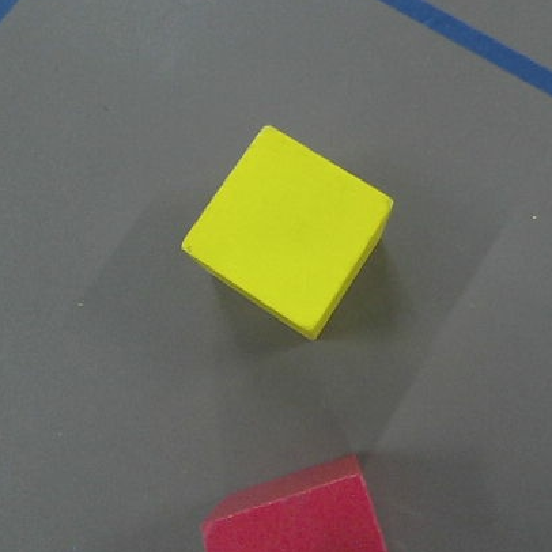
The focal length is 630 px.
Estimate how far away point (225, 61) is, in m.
0.27
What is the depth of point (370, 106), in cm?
25.8
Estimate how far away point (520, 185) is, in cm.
24.9
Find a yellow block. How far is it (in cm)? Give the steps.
Pixel: (288, 231)
Endpoints: (224, 184), (357, 273)
Span in the image = sqrt((357 - 224)^2 + (273 - 184)^2) = 160 px
True span: about 5.1 cm
Depth = focal length * true span / span in the image = 630 * 5.1 / 160 = 20.1 cm
